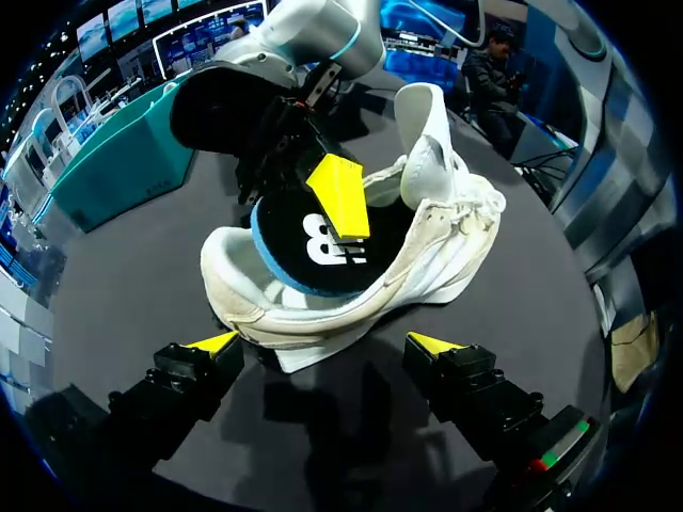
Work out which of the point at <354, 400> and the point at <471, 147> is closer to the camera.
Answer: The point at <354, 400>
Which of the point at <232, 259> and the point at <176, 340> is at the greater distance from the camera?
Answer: The point at <176, 340>
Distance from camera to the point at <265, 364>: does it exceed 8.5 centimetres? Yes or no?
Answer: Yes
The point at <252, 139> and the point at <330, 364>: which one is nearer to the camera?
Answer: The point at <252, 139>
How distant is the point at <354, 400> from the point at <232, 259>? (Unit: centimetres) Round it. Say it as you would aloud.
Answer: Fourteen centimetres
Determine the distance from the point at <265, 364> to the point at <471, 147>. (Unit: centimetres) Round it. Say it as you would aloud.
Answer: Forty-seven centimetres
